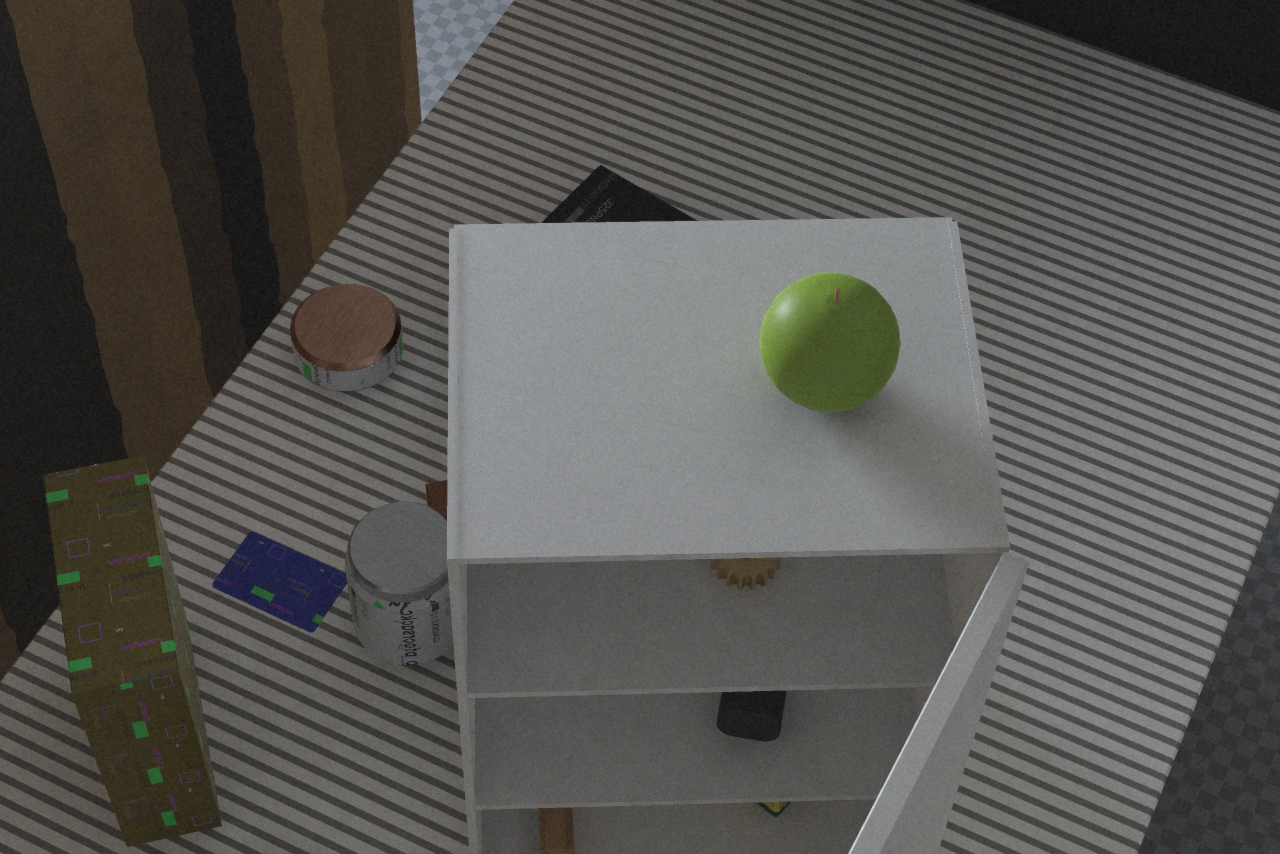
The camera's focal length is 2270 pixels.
further back: the box at (130, 650) or the can at (346, 337): the can
lens-to-jar at (400, 583) distance: 1.53 meters
the spot at pixel (137, 840) depth: 1.52 meters
estimated 3D distance, the can at (346, 337) to the card at (281, 581): 0.20 meters
the card at (281, 581) z-depth: 1.64 meters
the spot at pixel (349, 559) range from camera: 1.54 meters
closer to viewer the spot at pixel (259, 538) vs the spot at pixel (1275, 620): the spot at pixel (259, 538)
the spot at pixel (389, 326) depth value: 1.74 meters
